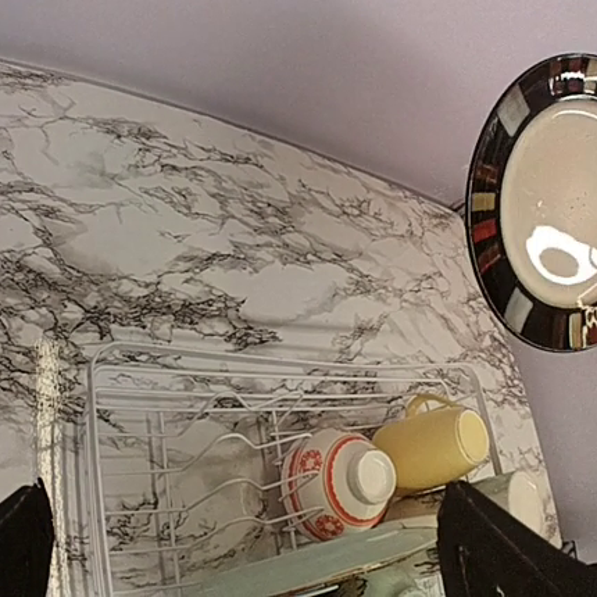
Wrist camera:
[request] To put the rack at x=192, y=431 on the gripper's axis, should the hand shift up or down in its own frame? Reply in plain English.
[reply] To aim directly at the rack at x=192, y=431, the end effector must shift, in its own frame, down.
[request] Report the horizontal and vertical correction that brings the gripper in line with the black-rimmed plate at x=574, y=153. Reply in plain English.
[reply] About 0.240 m to the right and 0.052 m up.
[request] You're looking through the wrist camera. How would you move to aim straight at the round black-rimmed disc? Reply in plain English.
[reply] Roughly 0.229 m to the right and 0.108 m up.
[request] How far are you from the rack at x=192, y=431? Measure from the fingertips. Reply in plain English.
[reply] roughly 0.308 m
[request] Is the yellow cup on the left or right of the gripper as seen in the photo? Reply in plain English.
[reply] Right, as far as I can tell.
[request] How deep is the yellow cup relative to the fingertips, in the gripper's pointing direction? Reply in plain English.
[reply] Approx. 0.218 m.
